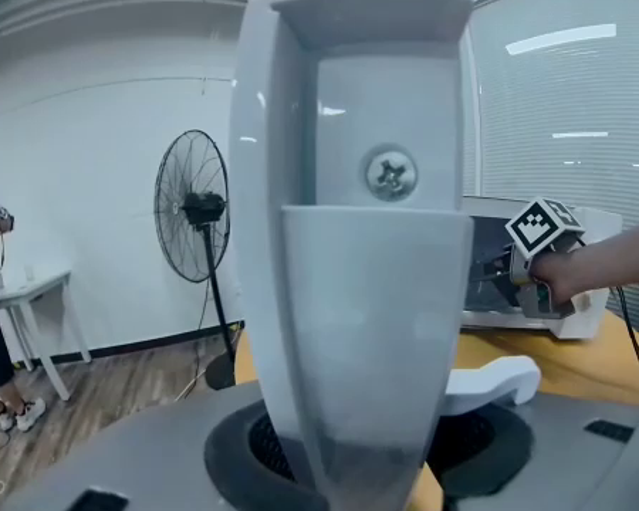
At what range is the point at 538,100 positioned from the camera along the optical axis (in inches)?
21.21

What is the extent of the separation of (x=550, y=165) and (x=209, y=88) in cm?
230.1

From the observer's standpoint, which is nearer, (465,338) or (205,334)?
(465,338)

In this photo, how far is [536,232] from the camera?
0.186 meters

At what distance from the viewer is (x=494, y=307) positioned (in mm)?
313

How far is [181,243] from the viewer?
1103mm

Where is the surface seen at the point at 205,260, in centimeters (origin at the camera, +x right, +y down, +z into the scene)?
(-64.1, 2.4, 117.7)

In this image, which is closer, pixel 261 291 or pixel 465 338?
pixel 261 291

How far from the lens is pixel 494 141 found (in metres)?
0.793

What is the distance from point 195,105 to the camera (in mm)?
1442

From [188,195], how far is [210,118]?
2.926 feet

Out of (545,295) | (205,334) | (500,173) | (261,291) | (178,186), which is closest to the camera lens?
(261,291)

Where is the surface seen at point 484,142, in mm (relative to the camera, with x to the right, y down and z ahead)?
(835, -617, 842)

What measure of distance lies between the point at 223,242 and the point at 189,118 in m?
1.115

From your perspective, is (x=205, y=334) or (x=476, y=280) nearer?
(x=476, y=280)

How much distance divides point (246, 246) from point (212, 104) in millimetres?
2060

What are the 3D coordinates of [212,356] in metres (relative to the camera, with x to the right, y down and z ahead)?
(-0.807, 0.724, 1.457)

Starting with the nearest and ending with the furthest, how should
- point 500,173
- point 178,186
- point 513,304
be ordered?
point 513,304, point 500,173, point 178,186

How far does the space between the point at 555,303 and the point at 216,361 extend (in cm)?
168.6

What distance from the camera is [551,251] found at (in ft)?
0.567

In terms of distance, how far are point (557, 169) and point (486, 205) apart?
0.836 metres

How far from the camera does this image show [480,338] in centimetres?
30.5

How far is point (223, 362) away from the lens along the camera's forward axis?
133.2 centimetres
